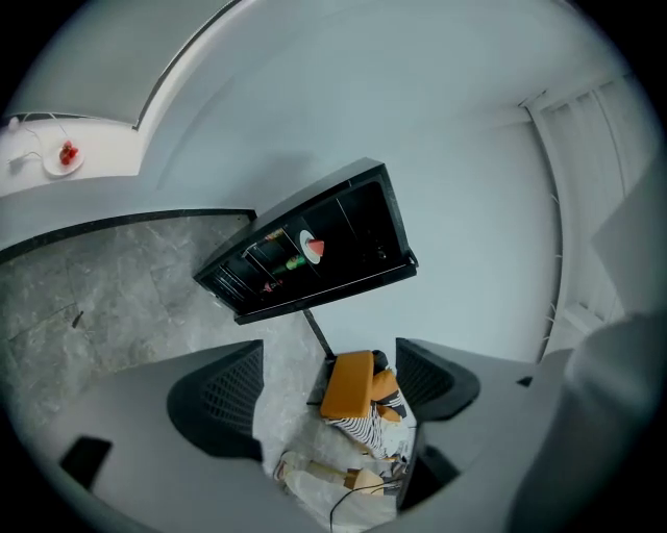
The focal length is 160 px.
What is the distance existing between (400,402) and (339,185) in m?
2.288

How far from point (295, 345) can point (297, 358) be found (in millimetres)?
121

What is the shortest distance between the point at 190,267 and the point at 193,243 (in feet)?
0.527

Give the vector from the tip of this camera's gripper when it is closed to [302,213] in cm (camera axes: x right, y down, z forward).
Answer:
(-9.7, -21.6, 35.5)

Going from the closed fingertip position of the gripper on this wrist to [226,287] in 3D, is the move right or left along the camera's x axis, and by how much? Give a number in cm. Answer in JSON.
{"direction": "left", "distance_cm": 62.3}

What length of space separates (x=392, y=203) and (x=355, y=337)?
4.382 feet

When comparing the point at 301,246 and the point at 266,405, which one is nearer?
the point at 301,246

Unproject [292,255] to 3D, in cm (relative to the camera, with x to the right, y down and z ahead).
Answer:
(-20.9, -6.0, 82.1)

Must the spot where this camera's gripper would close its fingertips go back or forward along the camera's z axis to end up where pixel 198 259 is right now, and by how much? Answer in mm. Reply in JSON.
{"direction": "forward", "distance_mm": 676}

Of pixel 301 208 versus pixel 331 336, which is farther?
pixel 331 336

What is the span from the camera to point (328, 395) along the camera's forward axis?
44.54 inches

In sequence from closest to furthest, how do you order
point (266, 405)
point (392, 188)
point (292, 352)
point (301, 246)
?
point (392, 188), point (301, 246), point (266, 405), point (292, 352)

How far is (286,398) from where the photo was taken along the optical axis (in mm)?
964

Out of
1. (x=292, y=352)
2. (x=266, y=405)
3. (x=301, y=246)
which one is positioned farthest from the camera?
(x=292, y=352)

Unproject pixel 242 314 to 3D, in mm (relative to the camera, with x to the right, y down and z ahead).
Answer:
(-551, 299, 872)

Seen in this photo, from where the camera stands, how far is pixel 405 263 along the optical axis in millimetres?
548

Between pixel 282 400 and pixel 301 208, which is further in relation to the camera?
pixel 282 400

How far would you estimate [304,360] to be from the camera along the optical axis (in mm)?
1303

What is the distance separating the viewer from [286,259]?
2.731 ft

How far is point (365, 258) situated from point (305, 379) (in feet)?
4.066

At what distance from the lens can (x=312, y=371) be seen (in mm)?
1328

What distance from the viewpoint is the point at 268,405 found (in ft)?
2.688

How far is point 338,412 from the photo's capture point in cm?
93.7

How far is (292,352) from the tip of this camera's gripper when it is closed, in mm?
1345

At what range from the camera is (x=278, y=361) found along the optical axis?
1.064 metres

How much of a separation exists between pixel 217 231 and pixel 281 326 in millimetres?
894

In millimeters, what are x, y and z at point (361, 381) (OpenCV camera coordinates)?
(252, 983, 1153)
